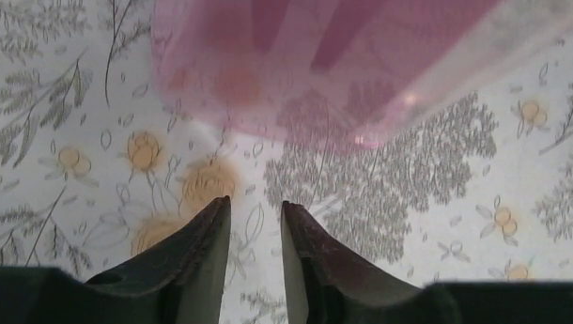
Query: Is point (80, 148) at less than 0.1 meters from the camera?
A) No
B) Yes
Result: A
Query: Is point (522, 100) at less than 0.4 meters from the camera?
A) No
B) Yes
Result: B
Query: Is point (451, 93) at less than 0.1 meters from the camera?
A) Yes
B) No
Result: B
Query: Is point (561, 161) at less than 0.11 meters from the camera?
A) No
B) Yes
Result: A
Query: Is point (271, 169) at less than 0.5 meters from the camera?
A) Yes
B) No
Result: A
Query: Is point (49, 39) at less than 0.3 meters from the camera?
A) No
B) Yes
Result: B
